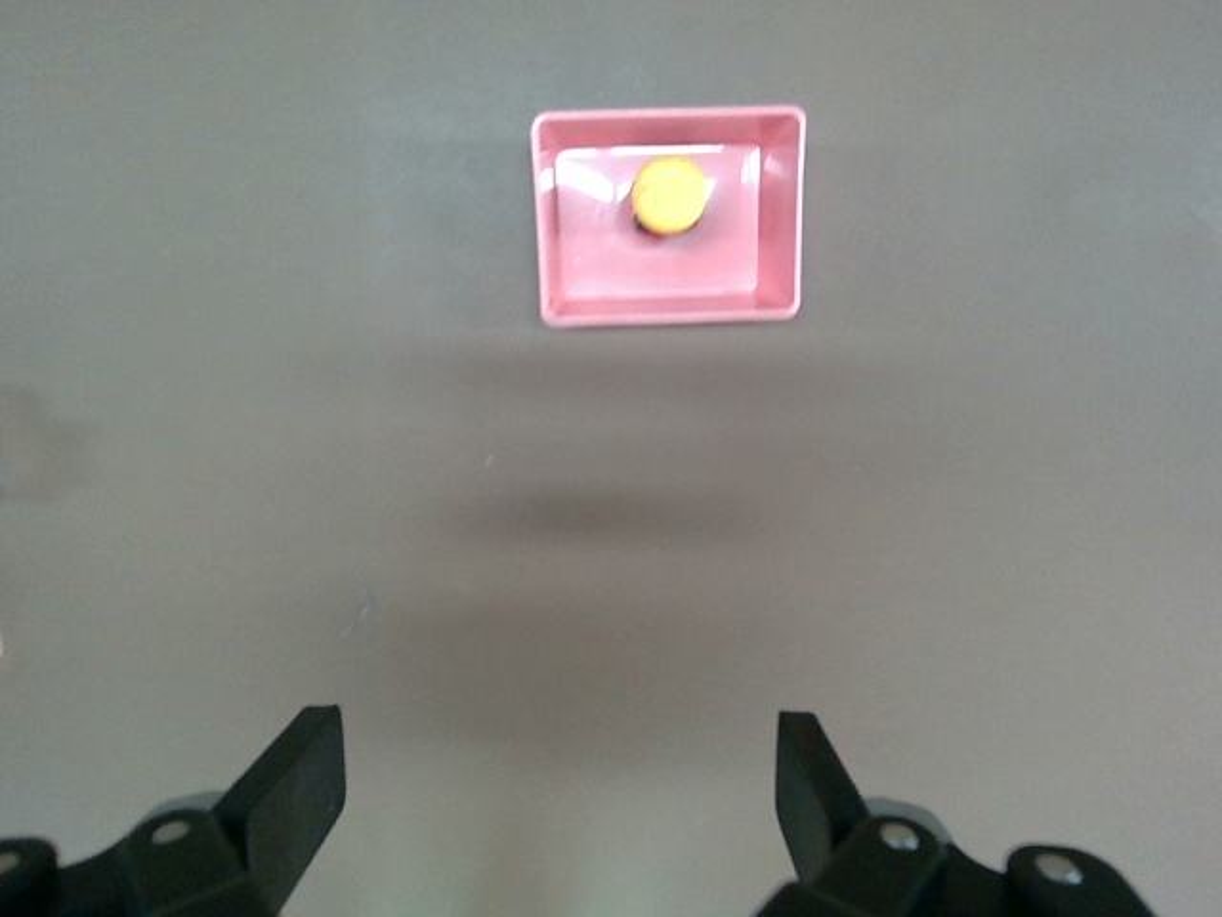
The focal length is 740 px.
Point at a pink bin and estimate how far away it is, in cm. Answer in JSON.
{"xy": [732, 268], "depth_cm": 47.0}
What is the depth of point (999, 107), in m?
0.45
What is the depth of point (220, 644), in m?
0.53
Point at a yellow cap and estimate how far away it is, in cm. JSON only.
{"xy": [669, 190], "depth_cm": 40.0}
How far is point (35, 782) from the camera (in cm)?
55.1
